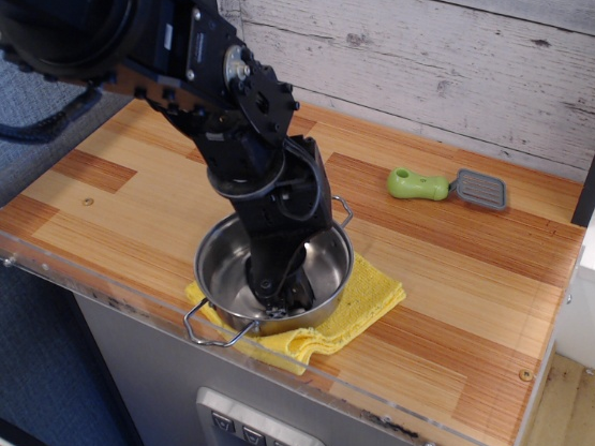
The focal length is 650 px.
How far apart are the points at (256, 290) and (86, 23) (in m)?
0.179
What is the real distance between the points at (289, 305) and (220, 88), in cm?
17.1
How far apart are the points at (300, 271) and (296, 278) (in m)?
0.006
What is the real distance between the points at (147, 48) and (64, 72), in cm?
3.1
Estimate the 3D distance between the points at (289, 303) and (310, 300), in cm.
1.9
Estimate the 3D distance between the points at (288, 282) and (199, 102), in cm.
13.1
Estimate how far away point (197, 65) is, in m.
0.238
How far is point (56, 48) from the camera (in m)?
0.190
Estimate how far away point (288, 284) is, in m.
0.351
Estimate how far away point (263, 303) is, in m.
0.368
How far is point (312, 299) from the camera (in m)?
0.385
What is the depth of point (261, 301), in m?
0.366
